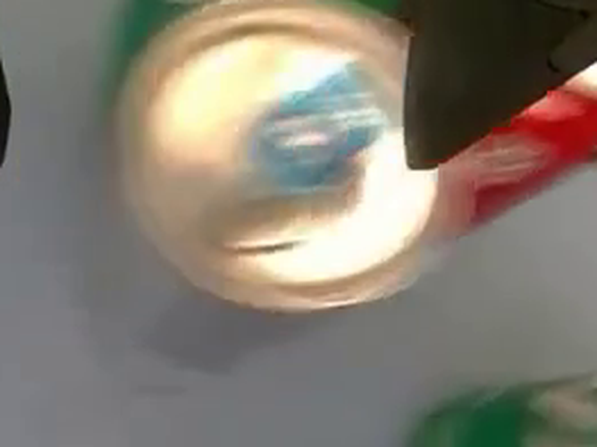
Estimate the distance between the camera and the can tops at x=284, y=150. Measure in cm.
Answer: 11.4
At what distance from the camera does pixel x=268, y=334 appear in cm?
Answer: 22.8
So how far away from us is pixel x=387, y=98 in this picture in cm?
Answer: 11.9
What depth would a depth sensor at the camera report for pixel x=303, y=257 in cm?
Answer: 11.2
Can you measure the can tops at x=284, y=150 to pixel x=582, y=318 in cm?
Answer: 19.7
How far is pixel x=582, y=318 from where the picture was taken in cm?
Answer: 27.3
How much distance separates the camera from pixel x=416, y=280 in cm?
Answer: 25.5
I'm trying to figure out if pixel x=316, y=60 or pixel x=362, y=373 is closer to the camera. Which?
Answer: pixel x=316, y=60
